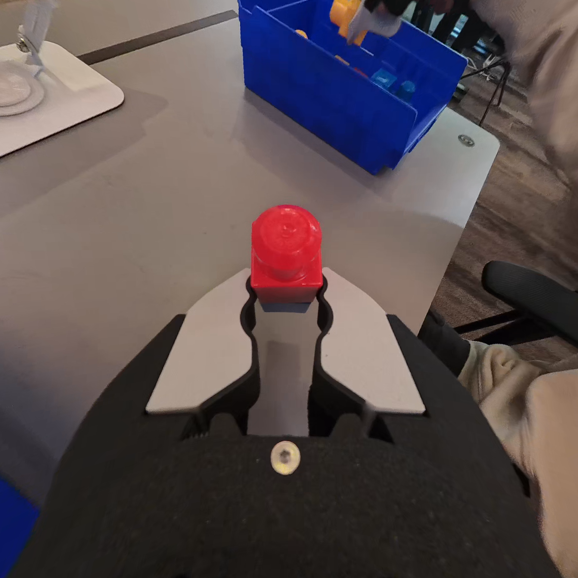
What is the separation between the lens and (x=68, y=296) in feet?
0.731

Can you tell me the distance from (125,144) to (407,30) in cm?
46.0

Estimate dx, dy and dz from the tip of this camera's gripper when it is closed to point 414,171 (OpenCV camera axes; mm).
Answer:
(208, -184, 257)

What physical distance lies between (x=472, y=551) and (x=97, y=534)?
0.197 feet

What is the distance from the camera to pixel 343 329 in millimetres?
86

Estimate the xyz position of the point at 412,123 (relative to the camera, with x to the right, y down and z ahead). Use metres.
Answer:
(0.147, -0.196, 0.288)

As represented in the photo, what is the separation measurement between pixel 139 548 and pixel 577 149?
48.4 centimetres

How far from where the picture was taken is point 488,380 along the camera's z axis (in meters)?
0.381

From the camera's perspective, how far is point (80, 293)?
226 mm

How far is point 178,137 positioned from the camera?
0.328 m

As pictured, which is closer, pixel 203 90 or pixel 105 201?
pixel 105 201

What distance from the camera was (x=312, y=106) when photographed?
0.354 metres

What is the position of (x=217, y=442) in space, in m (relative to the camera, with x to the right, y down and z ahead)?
(-0.015, 0.032, 0.051)

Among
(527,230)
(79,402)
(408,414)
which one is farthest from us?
(527,230)

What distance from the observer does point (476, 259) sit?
138.5cm

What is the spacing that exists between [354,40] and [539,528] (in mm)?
641

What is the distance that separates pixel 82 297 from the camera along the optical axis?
22.5 centimetres

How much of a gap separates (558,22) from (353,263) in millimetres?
315

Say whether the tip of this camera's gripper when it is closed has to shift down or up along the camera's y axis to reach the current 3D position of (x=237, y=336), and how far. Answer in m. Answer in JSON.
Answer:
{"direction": "down", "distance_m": 0.026}

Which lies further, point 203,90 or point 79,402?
point 203,90

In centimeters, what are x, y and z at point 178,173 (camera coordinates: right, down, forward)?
(-13.9, -14.4, 30.3)

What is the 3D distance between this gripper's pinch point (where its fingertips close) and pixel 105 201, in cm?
25.4

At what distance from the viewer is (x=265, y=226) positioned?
3.54 inches

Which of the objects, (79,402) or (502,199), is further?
(502,199)

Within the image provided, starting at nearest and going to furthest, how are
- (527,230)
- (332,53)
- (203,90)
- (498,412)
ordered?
(498,412) < (203,90) < (332,53) < (527,230)

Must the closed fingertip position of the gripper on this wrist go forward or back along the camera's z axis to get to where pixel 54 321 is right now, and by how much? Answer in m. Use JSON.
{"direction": "forward", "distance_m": 0.069}

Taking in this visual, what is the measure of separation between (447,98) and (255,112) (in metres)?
0.322
